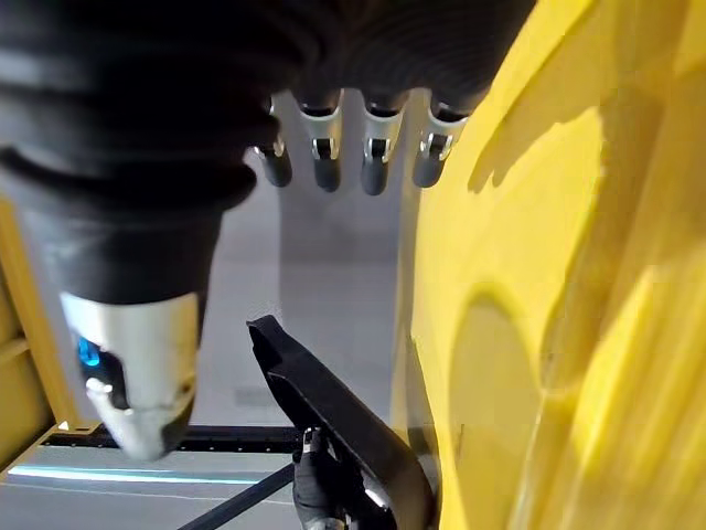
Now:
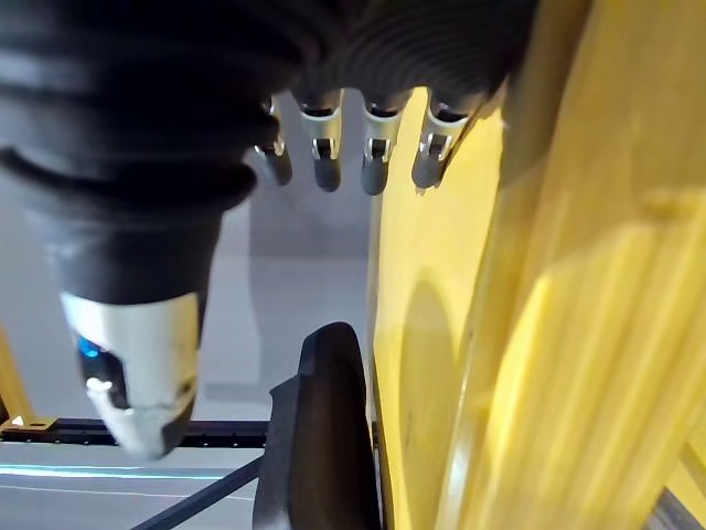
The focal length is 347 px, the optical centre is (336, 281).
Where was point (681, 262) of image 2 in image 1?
out of view
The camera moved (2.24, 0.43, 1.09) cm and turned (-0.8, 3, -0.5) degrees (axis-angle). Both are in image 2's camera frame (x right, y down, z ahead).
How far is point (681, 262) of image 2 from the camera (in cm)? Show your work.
In image 1: out of view, so can't triangulate
Depth by eye ≈ 6.7 cm
